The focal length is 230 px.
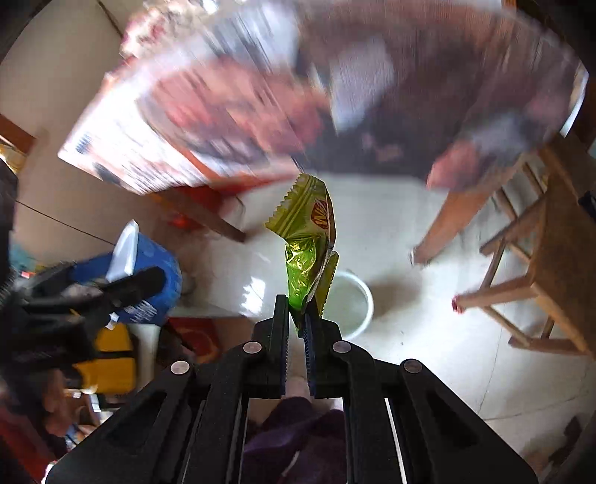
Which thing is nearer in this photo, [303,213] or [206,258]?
[303,213]

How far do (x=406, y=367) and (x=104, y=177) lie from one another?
0.55 meters

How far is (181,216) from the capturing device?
80.0cm

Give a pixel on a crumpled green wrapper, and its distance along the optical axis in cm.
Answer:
[308,238], 10.4 cm

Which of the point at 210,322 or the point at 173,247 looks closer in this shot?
the point at 210,322

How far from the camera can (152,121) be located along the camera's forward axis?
0.18 m

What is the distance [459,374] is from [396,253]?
46.8 centimetres

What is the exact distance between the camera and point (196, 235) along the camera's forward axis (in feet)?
3.19

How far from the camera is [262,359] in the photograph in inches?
2.89

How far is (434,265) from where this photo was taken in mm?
622

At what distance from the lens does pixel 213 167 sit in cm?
27.3

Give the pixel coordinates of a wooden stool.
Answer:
(536, 260)

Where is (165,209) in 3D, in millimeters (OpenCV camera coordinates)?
(-542, -161, 873)

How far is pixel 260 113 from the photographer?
0.17 metres

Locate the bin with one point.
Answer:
(363, 298)

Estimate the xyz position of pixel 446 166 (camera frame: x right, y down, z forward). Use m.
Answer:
(0.143, -0.074, 0.167)

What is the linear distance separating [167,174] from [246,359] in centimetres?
33.7

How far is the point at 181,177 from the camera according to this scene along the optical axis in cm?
31.5

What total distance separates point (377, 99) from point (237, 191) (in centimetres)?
86.2

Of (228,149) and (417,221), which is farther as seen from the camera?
(417,221)
